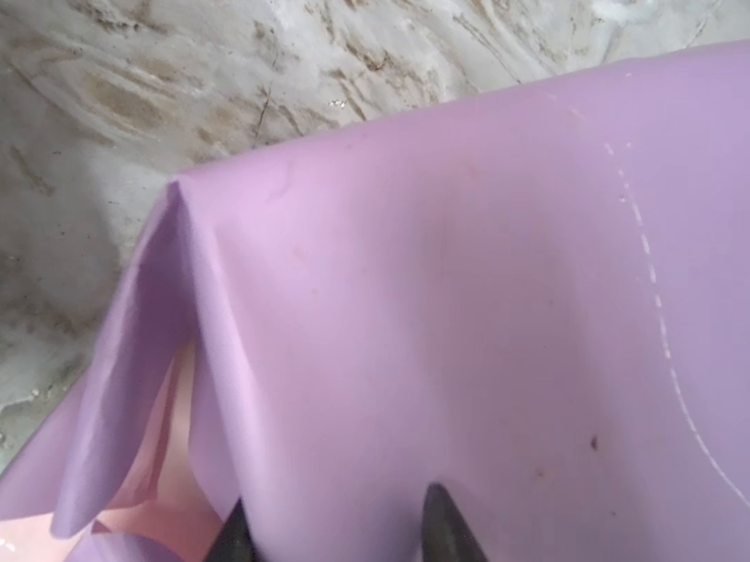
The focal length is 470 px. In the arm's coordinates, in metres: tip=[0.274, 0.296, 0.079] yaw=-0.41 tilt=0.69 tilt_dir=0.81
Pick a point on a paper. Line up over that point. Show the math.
Paper: at (550, 294)
Where the gripper would land: (338, 513)
Error right in the picture ~ 0.046 m
Error up in the picture ~ 0.042 m
Picture right, in the arm's axes = (cos(yaw), sin(yaw)) = (cos(-0.41), sin(-0.41)) = (0.917, -0.399)
Picture up, in the arm's axes = (-sin(yaw), cos(yaw)) = (0.399, 0.917)
Move = error right * picture right + error up * picture up = 0.046 * (0.917, -0.399) + 0.042 * (0.399, 0.917) = (0.059, 0.020) m
New position = tip + move = (0.274, 0.296) + (0.059, 0.020) = (0.333, 0.316) m
Length of the move = sqrt(0.059**2 + 0.020**2) = 0.062 m
Already lined up (within 0.02 m)? 0.062 >= 0.02, so no
